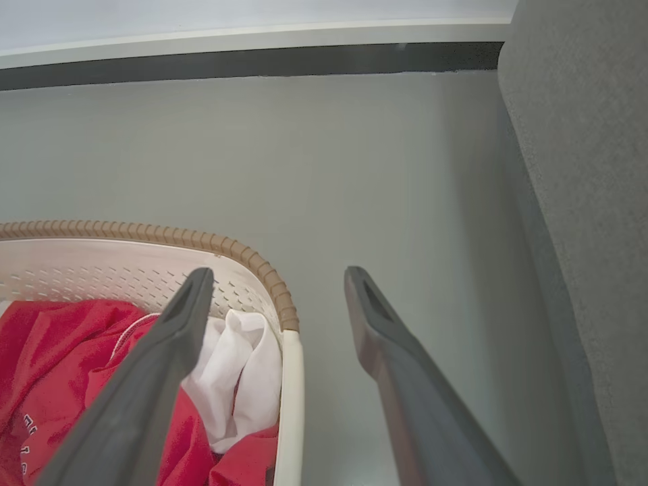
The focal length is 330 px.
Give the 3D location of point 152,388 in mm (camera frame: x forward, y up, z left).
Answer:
(64, -31, 37)

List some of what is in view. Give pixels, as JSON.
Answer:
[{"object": "dark baseboard strip", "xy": [196, 61]}]

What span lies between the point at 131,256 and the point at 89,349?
0.090 meters

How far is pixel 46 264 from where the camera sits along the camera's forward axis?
0.234 metres

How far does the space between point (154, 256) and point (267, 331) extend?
3.93 inches

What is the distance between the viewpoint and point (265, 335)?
221mm

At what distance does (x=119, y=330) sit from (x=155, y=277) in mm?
62

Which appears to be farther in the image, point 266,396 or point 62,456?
point 266,396

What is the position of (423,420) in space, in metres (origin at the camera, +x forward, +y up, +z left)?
(0.065, -0.036, -0.020)

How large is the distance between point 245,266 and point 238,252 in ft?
0.036

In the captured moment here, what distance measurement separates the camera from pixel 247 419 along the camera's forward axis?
0.727 feet

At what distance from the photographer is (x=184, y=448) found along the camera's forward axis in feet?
0.665

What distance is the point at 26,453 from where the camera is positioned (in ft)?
0.666

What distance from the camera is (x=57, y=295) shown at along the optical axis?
10.18 inches

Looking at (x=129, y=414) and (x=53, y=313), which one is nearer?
(x=129, y=414)

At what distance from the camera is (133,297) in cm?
26.6

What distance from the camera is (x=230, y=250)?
8.12 inches
